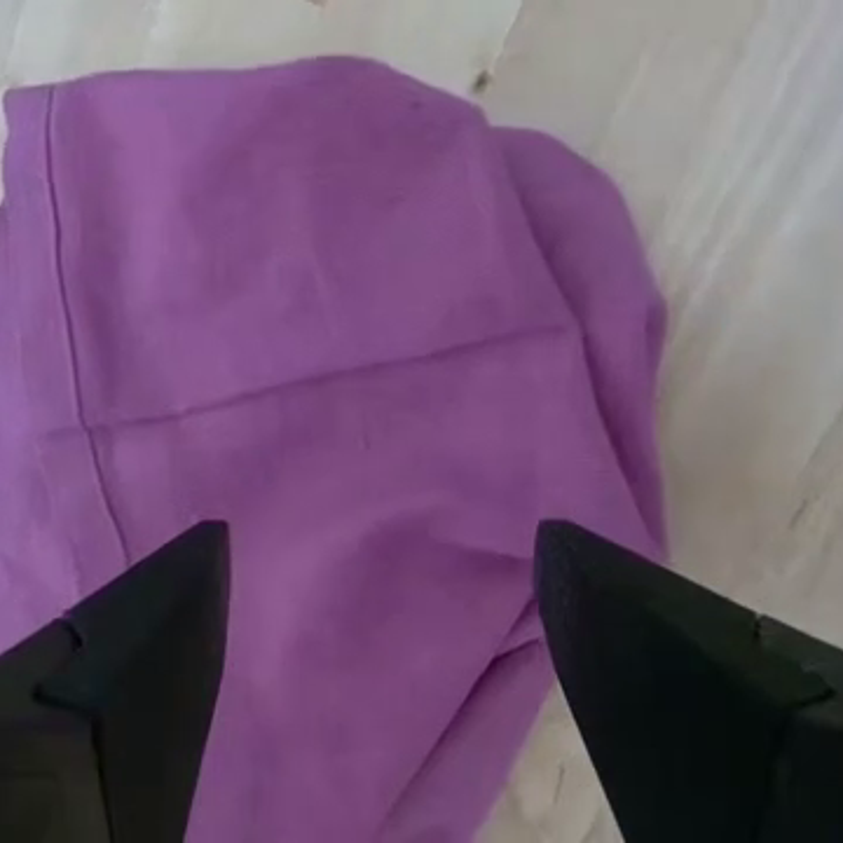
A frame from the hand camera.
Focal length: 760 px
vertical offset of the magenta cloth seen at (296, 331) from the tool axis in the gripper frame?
up: 20 mm
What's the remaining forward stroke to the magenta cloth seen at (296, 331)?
approximately 62 mm
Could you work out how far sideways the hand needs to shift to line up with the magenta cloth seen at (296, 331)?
left: 15 mm
